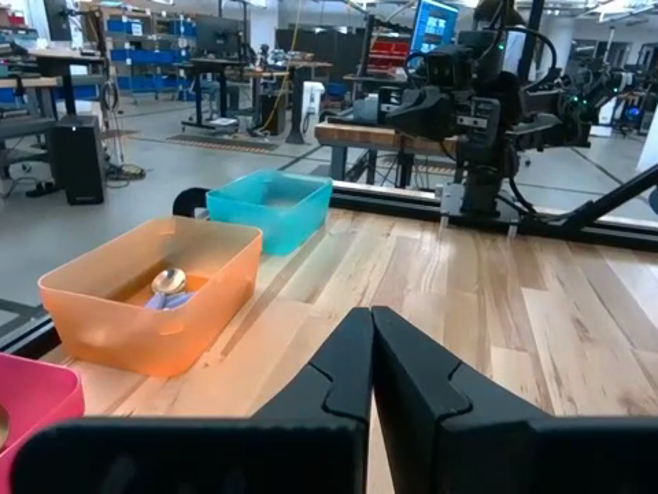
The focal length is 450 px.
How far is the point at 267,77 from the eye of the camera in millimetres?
5190

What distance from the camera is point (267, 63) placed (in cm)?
520.1

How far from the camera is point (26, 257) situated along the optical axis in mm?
2475

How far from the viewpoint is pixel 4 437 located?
26.7 cm

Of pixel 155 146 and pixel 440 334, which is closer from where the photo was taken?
pixel 440 334

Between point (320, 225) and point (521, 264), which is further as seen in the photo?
point (320, 225)

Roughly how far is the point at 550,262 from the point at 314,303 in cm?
35.0

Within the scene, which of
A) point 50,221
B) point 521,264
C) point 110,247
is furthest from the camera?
point 50,221

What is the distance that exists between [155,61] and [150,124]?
0.750 metres

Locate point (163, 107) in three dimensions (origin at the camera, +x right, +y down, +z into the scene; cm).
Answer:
(-215.0, -181.4, 580.9)

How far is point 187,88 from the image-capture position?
576.0 cm

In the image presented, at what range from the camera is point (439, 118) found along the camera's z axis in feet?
1.845

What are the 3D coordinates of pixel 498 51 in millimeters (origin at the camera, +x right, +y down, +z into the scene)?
(229, -263, 595)

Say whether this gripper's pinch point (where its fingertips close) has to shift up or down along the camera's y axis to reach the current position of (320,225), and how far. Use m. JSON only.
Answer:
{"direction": "up", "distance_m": 0.053}

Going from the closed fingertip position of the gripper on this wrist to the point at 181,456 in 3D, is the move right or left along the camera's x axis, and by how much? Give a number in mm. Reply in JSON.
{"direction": "left", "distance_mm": 23}

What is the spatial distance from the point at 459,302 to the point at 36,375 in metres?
0.392

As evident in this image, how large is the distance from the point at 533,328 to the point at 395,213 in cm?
35.4

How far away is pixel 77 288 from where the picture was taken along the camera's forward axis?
0.394 m

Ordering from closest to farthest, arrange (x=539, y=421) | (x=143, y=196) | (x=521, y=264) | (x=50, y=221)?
(x=539, y=421) → (x=521, y=264) → (x=50, y=221) → (x=143, y=196)

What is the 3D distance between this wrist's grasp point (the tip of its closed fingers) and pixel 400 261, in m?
0.483

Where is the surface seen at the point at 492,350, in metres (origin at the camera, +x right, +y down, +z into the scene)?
(0.152, 0.096, 0.409)

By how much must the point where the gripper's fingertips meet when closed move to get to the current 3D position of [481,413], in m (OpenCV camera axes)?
(0.009, 0.002, -0.052)

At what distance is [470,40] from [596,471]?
66.4 cm

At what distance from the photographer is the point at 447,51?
56.5 centimetres

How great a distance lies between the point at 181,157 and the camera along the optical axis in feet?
15.391

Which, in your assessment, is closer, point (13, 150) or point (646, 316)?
point (646, 316)

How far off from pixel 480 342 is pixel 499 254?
0.244 m
